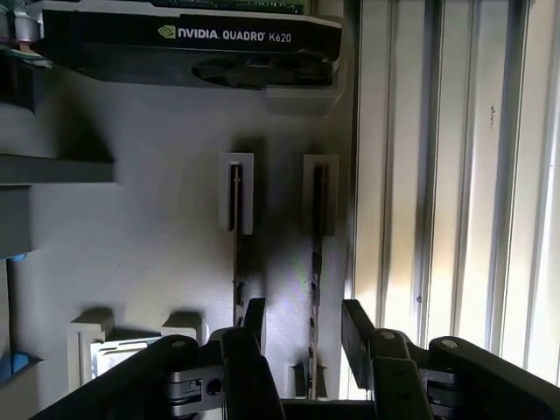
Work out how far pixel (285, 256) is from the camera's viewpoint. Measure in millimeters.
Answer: 175 mm
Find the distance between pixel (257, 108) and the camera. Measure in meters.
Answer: 0.17 m
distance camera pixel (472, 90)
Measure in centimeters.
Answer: 17 cm
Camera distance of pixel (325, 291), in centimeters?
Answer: 18 cm
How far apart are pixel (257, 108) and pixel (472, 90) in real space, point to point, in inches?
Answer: 4 in
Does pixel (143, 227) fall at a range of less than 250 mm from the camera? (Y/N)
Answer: Y
